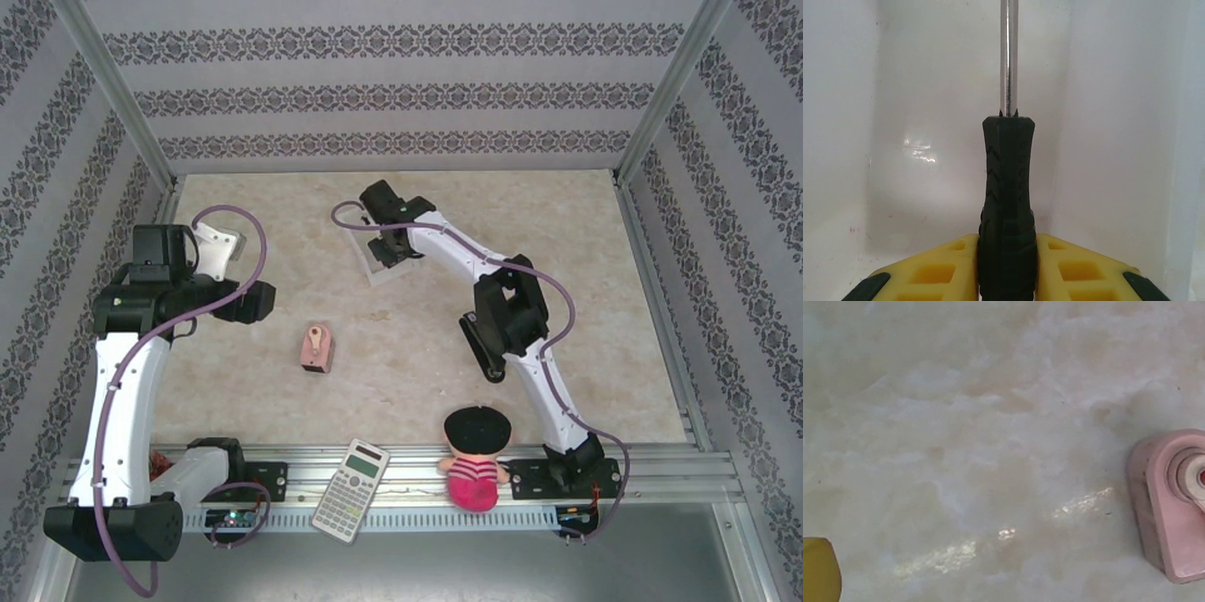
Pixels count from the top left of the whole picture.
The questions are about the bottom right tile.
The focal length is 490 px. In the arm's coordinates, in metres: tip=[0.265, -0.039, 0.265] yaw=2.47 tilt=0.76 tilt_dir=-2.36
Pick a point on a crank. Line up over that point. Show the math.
Crank: pixel (1193, 503)
Going straight down, the gripper lands at: (1041, 546)
Offset right in the picture ≈ 0.085 m
Offset up in the picture ≈ 0.025 m
Picture right, in the arm's axes = (cos(yaw), sin(yaw)) = (cos(2.47), sin(2.47)) = (-0.783, 0.622)
Picture up, in the arm's axes = (-sin(yaw), cos(yaw)) = (-0.622, -0.783)
Move = offset right × picture right + offset up × picture up = 0.085 × (-0.783, 0.622) + 0.025 × (-0.622, -0.783) = (-0.082, 0.033) m
Target = tip + move = (0.265, -0.039) + (-0.082, 0.033) = (0.183, -0.006) m
Distance to move = √((-0.082)² + 0.033²) = 0.088 m
Lined up before the move (within 0.02 m)? 0.088 ≥ 0.02, so no
